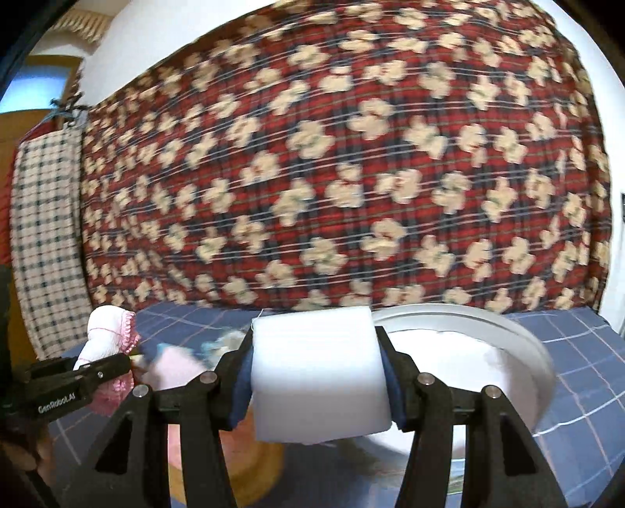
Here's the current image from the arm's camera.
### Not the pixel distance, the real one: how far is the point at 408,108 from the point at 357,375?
412 millimeters.

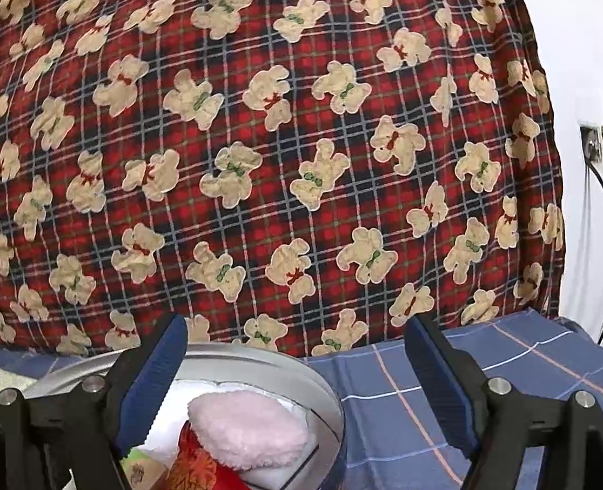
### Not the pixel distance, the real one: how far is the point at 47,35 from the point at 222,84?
324 millimeters.

